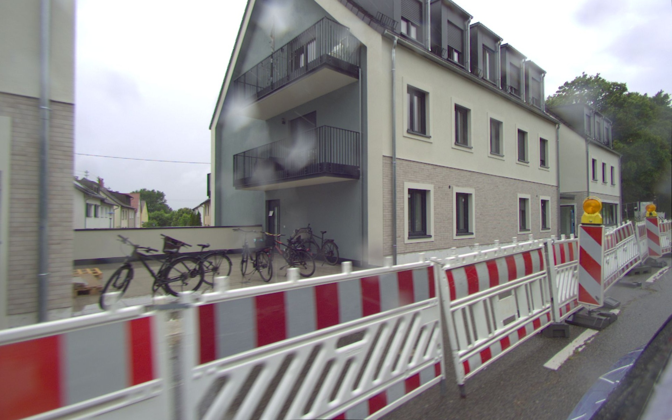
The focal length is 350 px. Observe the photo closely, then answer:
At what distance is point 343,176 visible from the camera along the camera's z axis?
9774 mm

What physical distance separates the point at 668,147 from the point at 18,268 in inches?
1708

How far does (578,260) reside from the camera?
4853 mm

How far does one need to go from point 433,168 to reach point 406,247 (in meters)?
2.57

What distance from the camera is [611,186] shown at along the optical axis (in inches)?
958

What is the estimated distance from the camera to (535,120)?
1568 centimetres

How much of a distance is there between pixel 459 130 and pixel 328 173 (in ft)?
17.1

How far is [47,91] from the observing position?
458cm

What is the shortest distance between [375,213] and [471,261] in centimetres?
451

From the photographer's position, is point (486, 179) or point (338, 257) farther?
point (486, 179)

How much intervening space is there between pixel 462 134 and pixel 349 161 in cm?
451

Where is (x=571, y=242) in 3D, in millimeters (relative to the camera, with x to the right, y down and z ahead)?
(3320, 487, 4805)

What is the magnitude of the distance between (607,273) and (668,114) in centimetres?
4395

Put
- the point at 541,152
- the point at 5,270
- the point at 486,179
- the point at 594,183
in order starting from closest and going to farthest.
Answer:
1. the point at 5,270
2. the point at 486,179
3. the point at 541,152
4. the point at 594,183

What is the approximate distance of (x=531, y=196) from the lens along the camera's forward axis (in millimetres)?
15196

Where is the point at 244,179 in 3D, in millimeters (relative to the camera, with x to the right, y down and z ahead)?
(-3242, -964, 13011)

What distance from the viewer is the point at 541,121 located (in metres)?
16.3

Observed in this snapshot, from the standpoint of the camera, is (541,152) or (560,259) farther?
(541,152)

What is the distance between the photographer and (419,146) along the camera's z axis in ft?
33.0

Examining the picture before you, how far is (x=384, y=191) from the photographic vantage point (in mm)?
9018

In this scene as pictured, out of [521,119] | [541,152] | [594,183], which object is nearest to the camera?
[521,119]

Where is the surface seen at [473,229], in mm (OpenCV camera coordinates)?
(4897, 787, 11997)

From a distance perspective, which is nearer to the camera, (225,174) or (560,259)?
(560,259)
